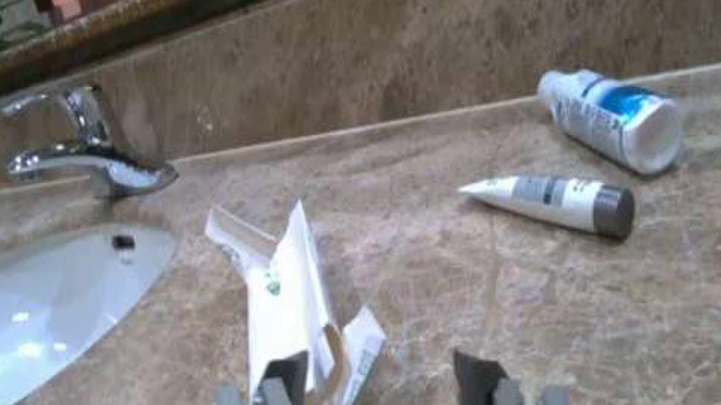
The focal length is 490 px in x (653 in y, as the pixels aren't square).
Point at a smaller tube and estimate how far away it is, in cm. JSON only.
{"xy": [588, 206], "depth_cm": 27.9}
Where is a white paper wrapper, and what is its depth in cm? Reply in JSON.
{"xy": [291, 320], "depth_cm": 27.3}
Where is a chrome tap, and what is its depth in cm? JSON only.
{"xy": [102, 150], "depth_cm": 60.5}
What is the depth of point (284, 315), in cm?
27.9
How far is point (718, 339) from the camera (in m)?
0.20
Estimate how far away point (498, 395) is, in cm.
14.7
